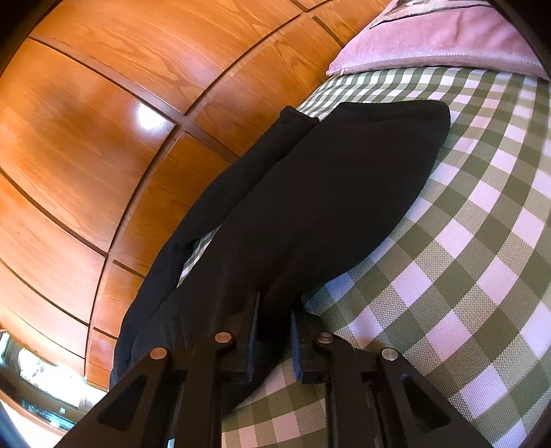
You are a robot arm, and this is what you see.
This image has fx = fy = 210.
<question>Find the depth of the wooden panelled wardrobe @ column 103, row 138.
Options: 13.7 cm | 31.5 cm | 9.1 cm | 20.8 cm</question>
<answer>31.5 cm</answer>
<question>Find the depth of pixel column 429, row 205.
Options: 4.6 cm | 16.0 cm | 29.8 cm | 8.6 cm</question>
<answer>8.6 cm</answer>
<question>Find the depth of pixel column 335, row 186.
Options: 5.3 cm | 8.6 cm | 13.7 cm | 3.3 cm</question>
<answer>13.7 cm</answer>
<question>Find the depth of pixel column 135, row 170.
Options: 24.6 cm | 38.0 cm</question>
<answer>38.0 cm</answer>
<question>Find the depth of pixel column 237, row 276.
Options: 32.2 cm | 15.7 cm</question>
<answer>15.7 cm</answer>
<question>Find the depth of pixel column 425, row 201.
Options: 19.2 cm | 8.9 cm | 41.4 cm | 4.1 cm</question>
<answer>8.9 cm</answer>
